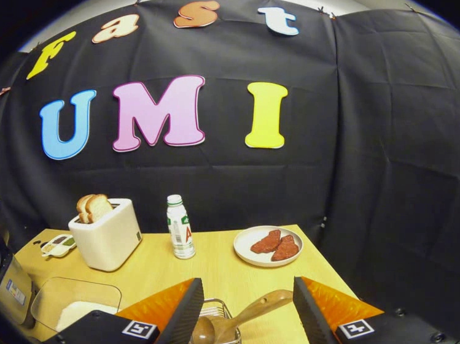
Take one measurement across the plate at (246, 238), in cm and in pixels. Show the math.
True span ≈ 21.1 cm
Opposite edges: (234, 246), (303, 246)
Span in pixels = 303 - 234 = 69 px
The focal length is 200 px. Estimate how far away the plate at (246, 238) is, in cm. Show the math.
Depth = focal length * true span / span in pixels = 200 * 21.1 / 69 = 61.2 cm
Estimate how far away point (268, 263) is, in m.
0.492
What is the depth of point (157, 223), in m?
0.789
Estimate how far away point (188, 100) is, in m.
0.676
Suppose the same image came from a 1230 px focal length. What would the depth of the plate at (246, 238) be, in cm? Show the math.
Depth = focal length * true span / span in pixels = 1230 * 21.1 / 69 = 376.1 cm
